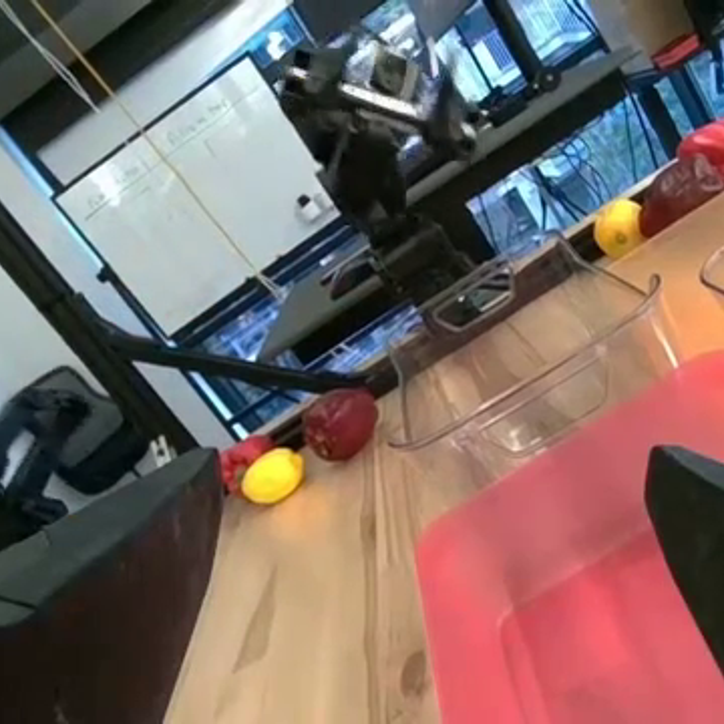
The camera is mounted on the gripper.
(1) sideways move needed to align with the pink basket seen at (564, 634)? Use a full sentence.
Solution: Lining my fingers up with the pink basket takes a sideways move of 76 mm right.
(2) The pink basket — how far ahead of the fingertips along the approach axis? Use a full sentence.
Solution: Moving straight along its axis, the tool tip reaches the level of the pink basket after 159 mm.
